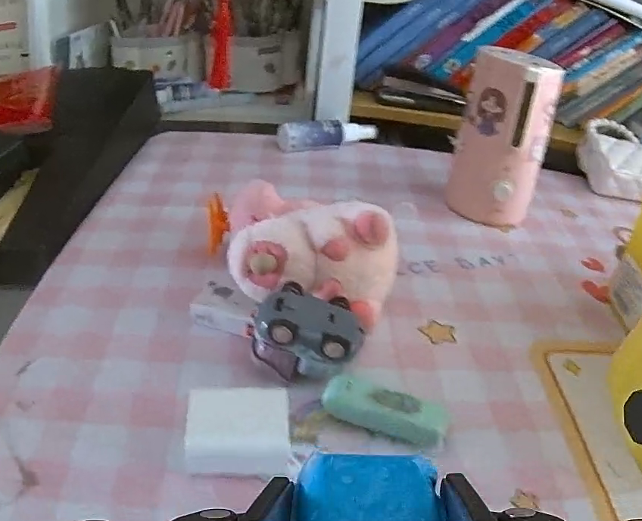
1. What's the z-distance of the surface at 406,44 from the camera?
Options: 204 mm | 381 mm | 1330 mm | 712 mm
712 mm
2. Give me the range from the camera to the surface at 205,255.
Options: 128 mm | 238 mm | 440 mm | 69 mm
440 mm
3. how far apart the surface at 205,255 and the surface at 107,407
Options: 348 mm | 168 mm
168 mm
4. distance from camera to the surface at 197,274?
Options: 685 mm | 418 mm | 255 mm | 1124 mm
418 mm
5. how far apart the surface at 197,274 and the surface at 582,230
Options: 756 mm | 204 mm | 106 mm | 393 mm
393 mm
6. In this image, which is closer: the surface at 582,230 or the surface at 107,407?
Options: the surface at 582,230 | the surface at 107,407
the surface at 107,407
